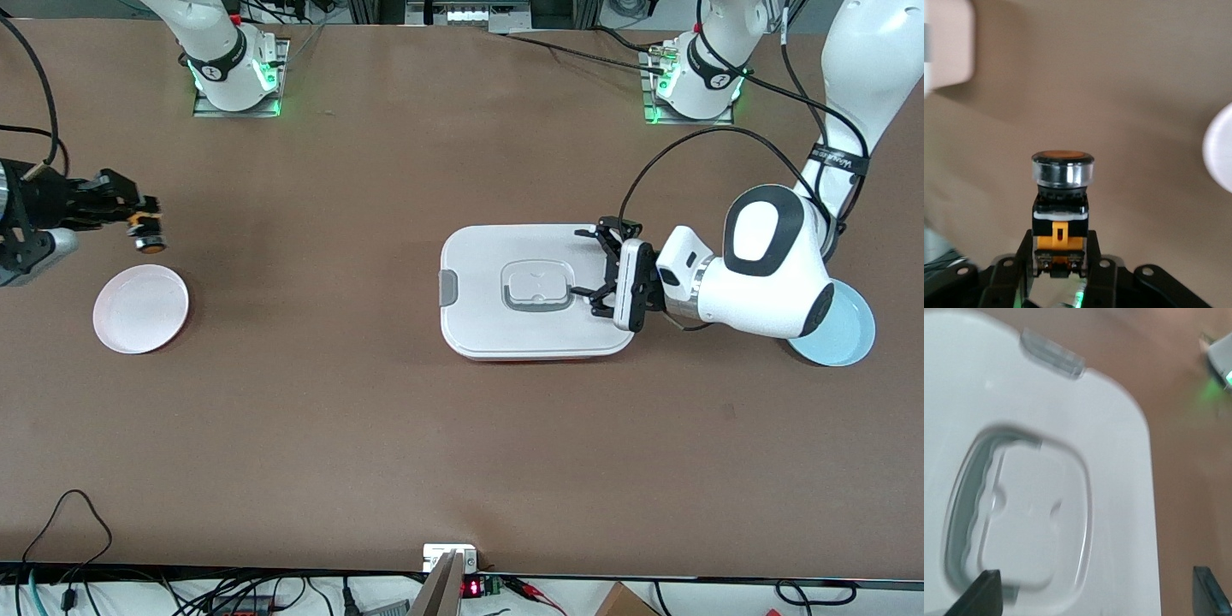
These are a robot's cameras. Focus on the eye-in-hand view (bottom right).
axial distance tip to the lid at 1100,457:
14.5 cm.
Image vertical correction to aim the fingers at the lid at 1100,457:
Up.
